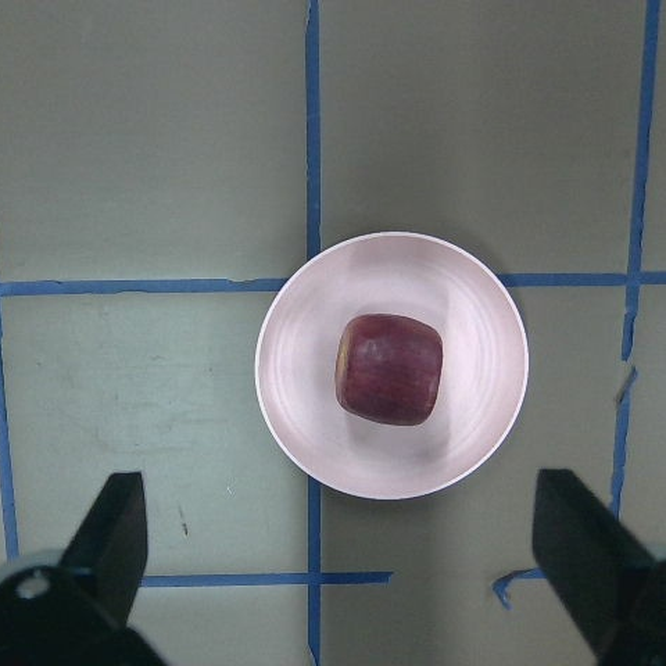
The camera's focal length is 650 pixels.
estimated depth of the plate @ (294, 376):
48.8 centimeters
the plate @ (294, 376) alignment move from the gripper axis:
Left by 1.6 centimeters, down by 6.3 centimeters
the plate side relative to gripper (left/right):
Left
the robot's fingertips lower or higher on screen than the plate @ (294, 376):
Lower
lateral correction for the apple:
Right
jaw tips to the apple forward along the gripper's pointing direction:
25.2 centimeters
